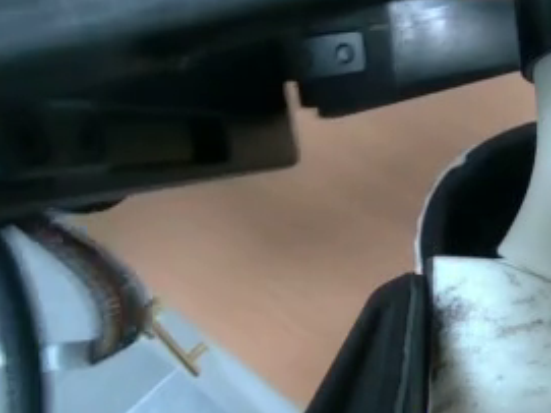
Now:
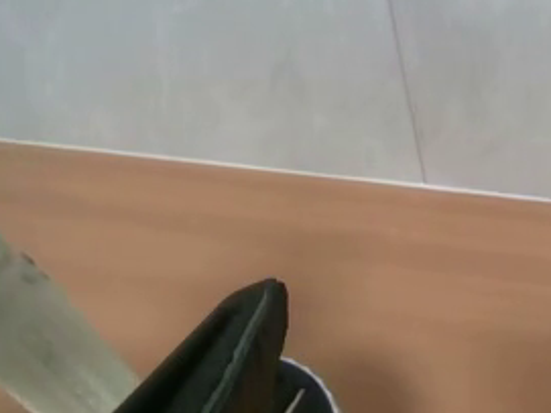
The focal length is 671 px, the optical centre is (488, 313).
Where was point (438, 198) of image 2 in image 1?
out of view
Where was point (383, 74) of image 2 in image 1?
out of view
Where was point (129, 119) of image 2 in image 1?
out of view
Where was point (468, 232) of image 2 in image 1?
out of view
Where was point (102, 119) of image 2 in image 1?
out of view
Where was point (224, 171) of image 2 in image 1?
out of view
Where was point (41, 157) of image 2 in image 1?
out of view
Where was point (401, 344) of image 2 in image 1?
out of view
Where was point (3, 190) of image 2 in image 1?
out of view
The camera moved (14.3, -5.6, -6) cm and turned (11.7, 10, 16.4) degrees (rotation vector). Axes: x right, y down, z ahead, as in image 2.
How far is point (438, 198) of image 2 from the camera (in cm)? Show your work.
In image 1: out of view, so can't triangulate
Depth ≈ 82.7 cm
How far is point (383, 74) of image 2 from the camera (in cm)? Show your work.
In image 1: out of view, so can't triangulate
Depth ≈ 75.3 cm
